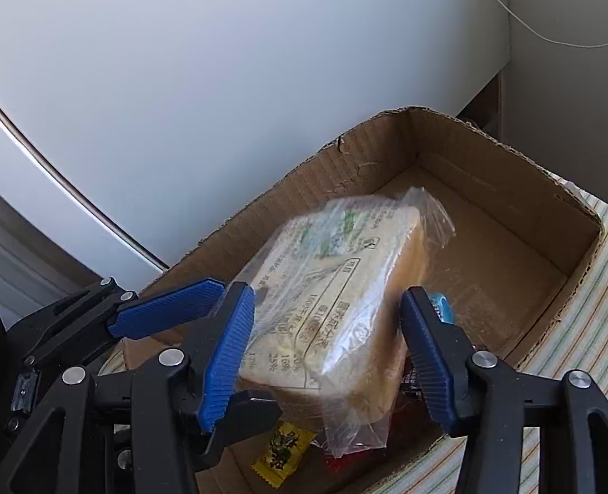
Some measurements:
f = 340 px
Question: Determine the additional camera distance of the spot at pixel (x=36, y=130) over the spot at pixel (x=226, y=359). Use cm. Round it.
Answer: The spot at pixel (x=36, y=130) is 8 cm farther back.

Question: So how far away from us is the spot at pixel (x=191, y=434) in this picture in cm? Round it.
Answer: I'd say 8 cm.

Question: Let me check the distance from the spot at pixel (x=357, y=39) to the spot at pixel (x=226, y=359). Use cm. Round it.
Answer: That's roughly 30 cm.

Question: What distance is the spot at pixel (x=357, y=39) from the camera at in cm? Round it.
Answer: That's 28 cm.

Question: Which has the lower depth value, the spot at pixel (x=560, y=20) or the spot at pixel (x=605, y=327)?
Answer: The spot at pixel (x=605, y=327), it seems.

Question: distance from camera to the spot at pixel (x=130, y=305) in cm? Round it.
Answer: About 14 cm from the camera.

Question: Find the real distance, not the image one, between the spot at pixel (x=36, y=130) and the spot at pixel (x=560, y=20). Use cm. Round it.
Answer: approx 63 cm

